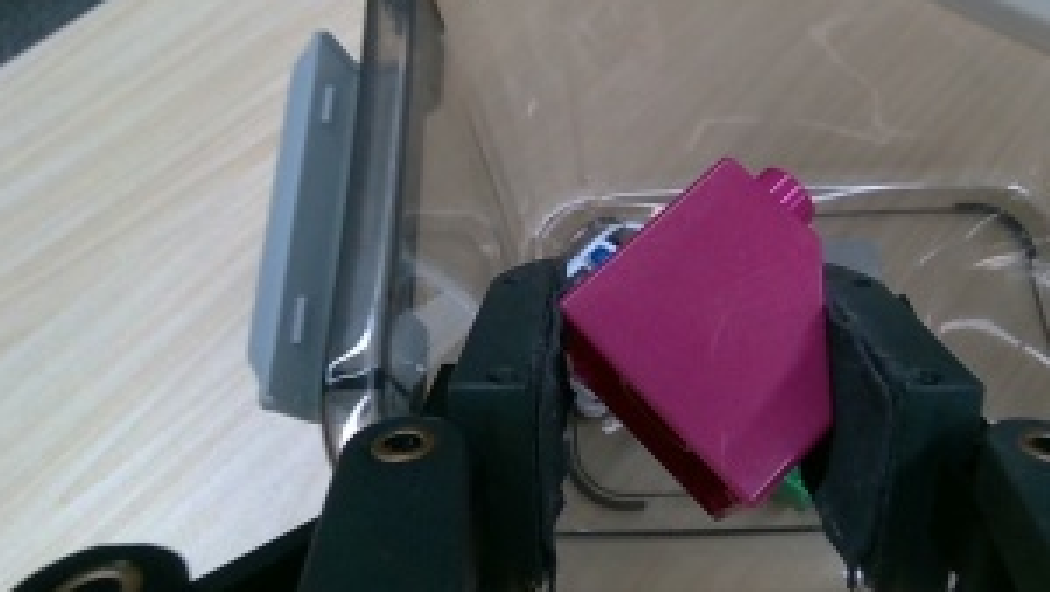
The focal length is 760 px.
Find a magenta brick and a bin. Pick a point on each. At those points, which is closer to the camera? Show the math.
Magenta brick: pixel (708, 327), depth: about 9.2 cm
Bin: pixel (435, 166), depth: about 17.2 cm
Compare the depths: 9.2 < 17.2
Closer to the camera: magenta brick
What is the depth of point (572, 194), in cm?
28.6
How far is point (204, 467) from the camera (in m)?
0.24
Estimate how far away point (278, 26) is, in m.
0.32
